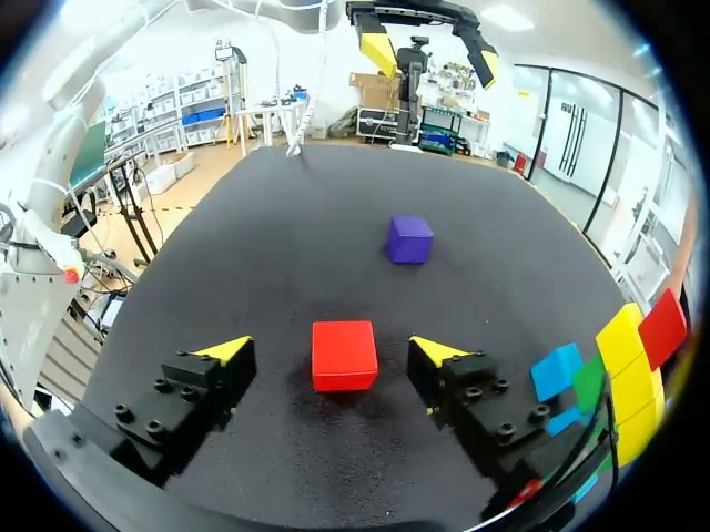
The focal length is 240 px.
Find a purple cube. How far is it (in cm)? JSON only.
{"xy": [411, 237], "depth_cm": 17.8}
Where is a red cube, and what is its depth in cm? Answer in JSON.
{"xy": [344, 355], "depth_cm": 10.2}
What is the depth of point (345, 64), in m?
2.871
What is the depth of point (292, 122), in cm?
201.0
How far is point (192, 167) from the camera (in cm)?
254.1
